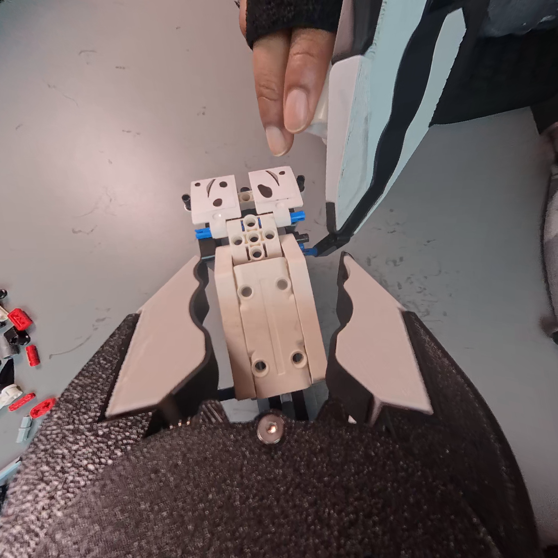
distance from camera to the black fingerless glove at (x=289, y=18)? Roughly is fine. 87 millimeters.
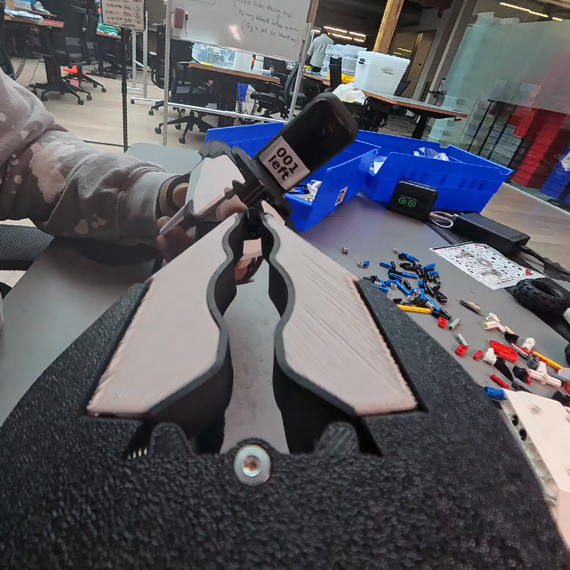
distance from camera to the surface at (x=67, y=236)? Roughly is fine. 344 millimeters.
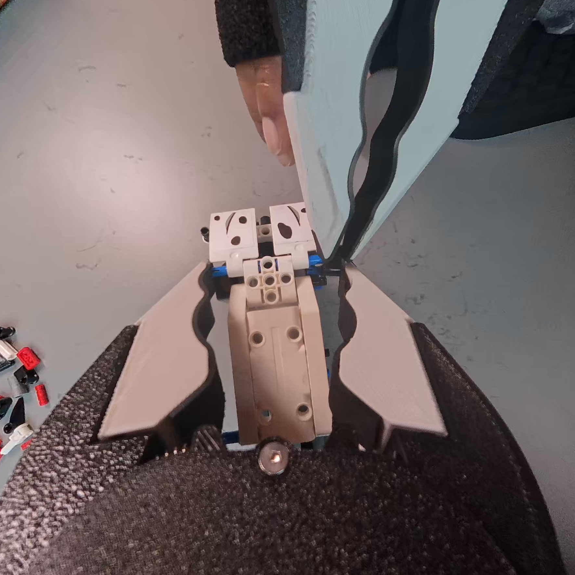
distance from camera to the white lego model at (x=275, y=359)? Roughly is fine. 111 millimeters.
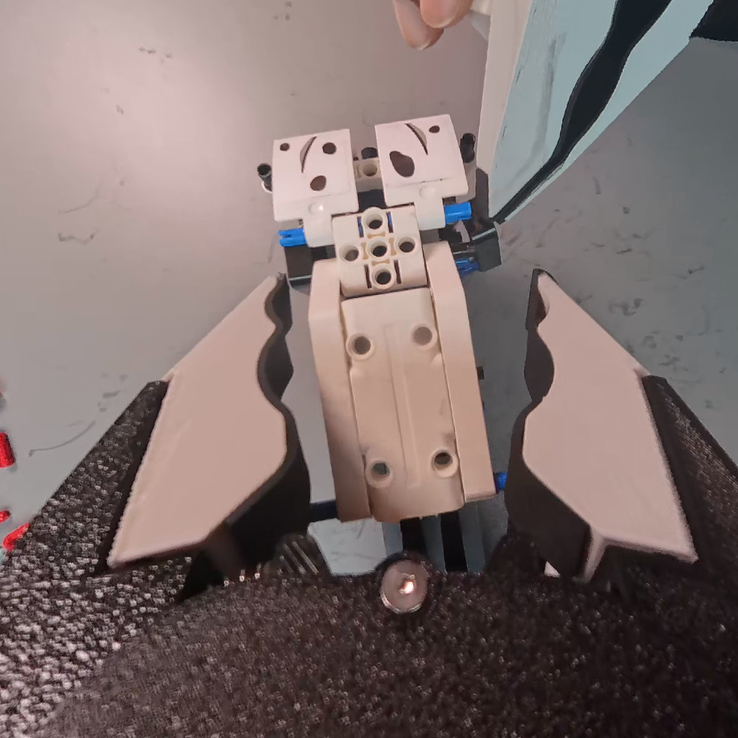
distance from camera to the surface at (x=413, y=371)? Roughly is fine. 106 millimeters.
